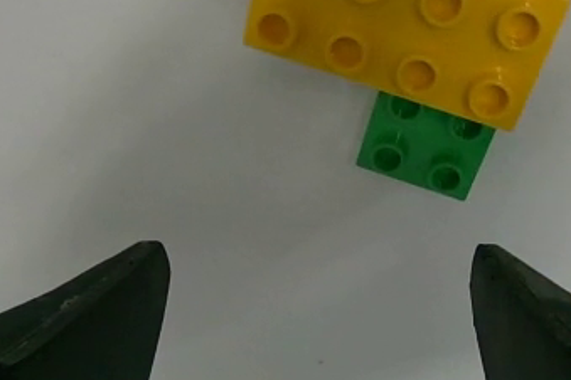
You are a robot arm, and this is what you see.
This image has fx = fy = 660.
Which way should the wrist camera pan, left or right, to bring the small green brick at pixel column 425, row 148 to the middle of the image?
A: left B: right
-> B
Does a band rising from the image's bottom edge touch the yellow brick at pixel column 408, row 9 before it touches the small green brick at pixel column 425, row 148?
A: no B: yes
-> A
